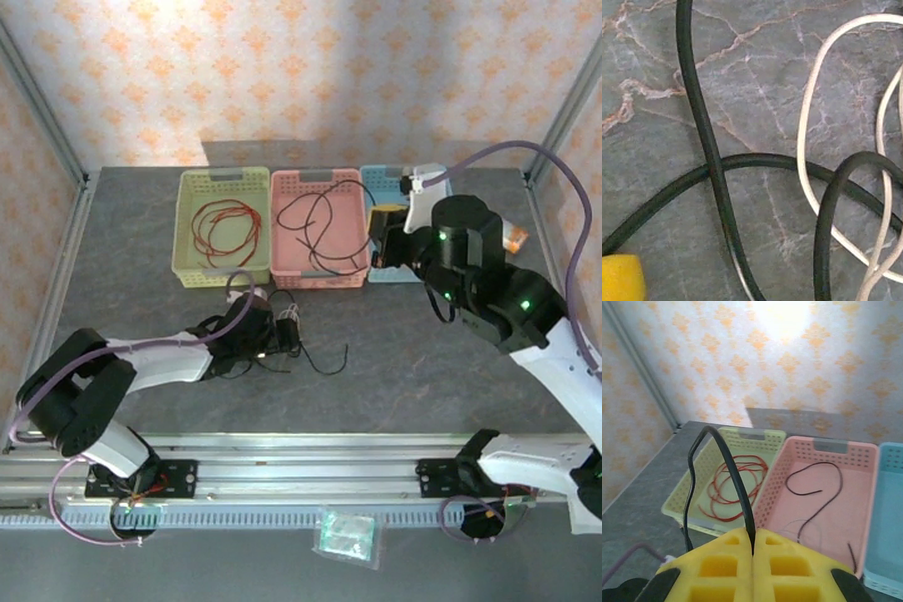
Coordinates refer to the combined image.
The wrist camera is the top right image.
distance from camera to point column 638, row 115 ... 4.1 inches
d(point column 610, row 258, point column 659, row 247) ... 0.5 inches
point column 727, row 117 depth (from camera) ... 4.4 inches
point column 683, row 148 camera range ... 4.3 inches
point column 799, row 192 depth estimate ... 4.6 inches
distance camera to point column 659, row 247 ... 4.2 inches
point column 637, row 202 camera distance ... 4.1 inches
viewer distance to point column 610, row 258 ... 3.8 inches
